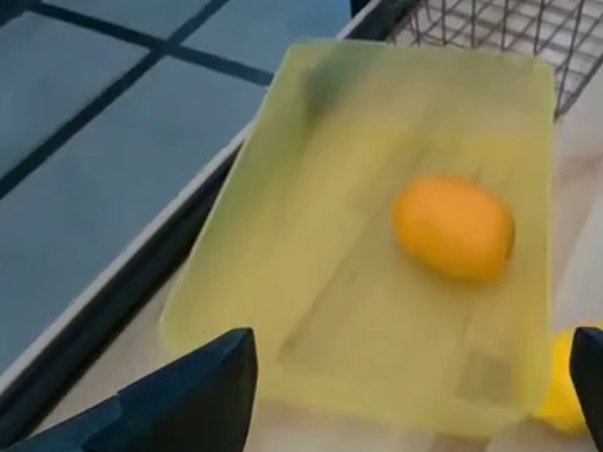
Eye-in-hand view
If you faced the camera, which of your ears, left or right, would be farther from the yellow lemon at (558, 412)? Answer in JSON.
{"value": "right"}
Answer true or false: in the wrist camera view, the gripper is to the right of the yellow lemon. Answer in JSON.
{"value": "false"}
If this image were displayed mirrored, would the part of the yellow tray at (402, 347) show up on the left or right half? Answer in JSON.
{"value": "left"}
